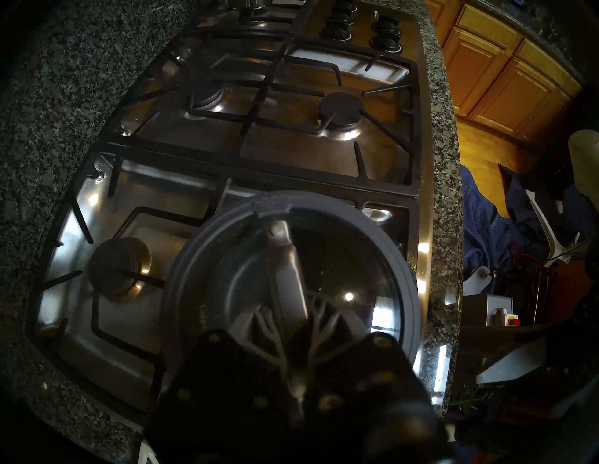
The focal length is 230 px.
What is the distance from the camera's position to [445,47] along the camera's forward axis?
100.0 centimetres

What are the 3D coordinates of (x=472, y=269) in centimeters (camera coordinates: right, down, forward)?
(92.1, 19.2, 110.2)

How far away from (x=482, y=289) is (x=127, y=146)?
1.422m

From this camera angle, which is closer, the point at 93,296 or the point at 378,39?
the point at 93,296

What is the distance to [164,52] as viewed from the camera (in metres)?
0.357

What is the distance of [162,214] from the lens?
0.256 m

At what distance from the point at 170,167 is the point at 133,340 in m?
0.209

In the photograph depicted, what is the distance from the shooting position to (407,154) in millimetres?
307

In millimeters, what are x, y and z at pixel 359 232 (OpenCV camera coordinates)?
(36, -1, 134)

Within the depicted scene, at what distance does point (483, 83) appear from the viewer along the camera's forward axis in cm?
112.2

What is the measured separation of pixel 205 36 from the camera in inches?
14.99

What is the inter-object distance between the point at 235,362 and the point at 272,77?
1.280 ft

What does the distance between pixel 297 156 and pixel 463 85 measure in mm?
1586

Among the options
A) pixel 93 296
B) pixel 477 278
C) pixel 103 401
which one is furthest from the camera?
pixel 477 278

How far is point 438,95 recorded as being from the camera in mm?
363

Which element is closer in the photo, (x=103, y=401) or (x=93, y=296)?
(x=103, y=401)

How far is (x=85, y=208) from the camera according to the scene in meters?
0.270
